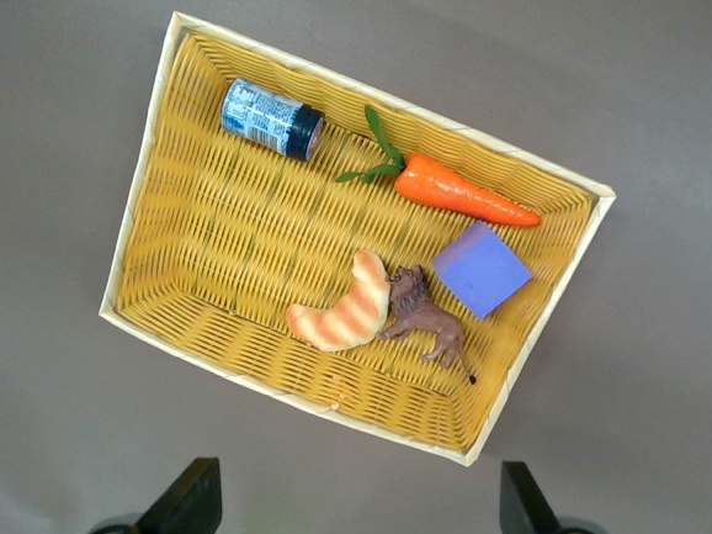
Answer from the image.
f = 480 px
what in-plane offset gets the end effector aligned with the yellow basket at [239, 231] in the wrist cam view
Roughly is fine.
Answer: 0.15 meters to the left and 0.09 meters up should do it.
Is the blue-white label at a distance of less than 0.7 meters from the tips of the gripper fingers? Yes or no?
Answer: yes
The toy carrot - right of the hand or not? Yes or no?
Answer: yes
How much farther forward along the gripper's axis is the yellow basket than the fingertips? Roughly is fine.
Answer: Roughly 0.33 meters.
